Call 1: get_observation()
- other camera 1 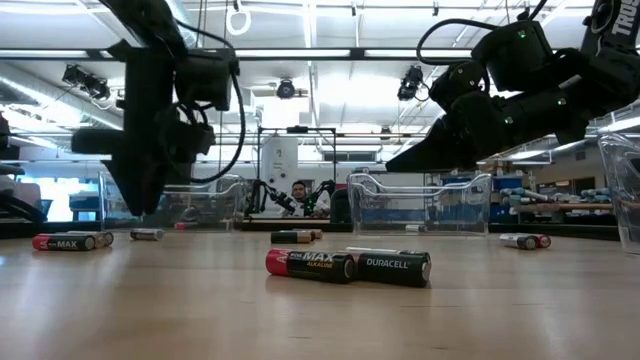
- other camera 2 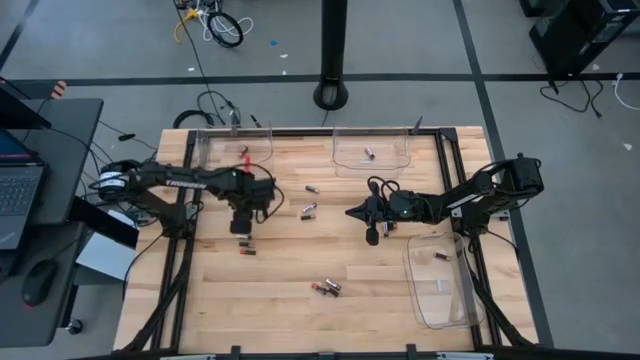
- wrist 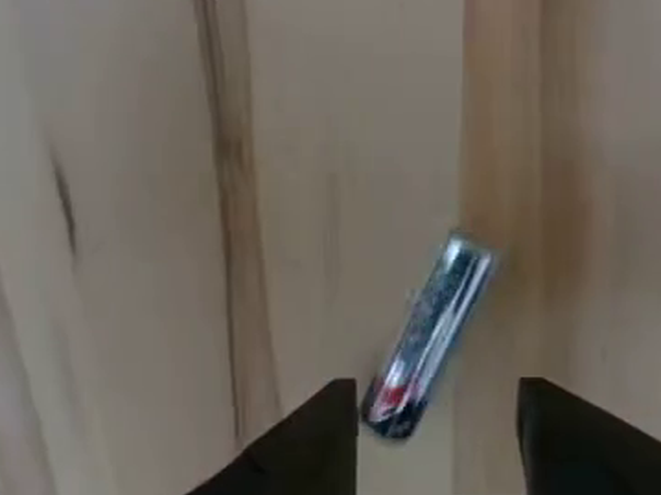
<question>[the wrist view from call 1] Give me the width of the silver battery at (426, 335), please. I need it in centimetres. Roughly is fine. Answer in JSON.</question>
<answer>{"answer_cm": 1}</answer>
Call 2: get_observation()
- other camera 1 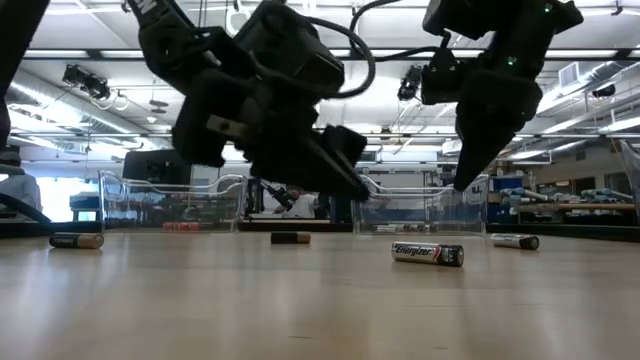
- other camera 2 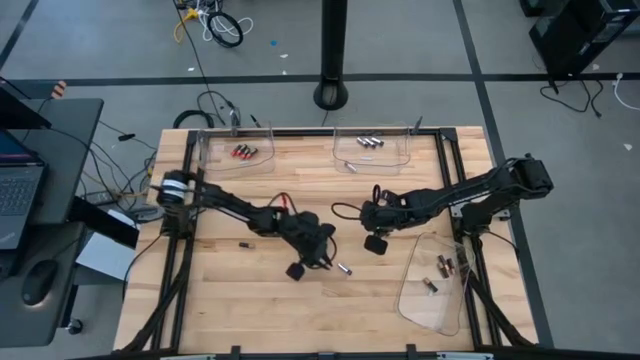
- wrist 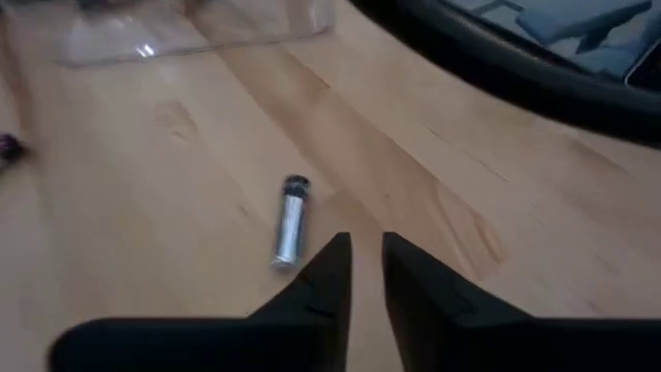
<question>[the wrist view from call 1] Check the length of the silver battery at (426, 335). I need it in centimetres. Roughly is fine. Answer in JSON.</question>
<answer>{"answer_cm": 5}</answer>
